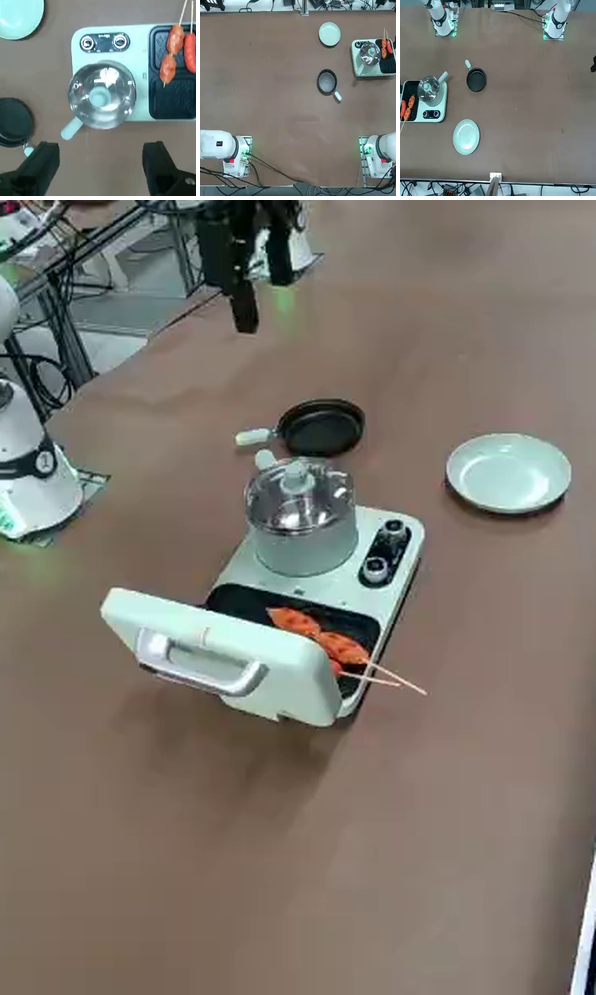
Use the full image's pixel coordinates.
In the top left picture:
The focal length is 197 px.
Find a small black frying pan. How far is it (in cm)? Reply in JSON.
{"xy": [8, 121], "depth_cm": 62.7}
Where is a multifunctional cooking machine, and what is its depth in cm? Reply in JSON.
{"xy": [138, 74], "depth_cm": 52.3}
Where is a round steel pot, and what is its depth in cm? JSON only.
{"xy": [102, 94], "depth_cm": 42.1}
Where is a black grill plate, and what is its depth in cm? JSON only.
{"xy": [176, 97], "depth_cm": 52.2}
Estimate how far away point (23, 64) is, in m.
0.601
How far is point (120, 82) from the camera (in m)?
0.439
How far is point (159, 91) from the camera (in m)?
0.523
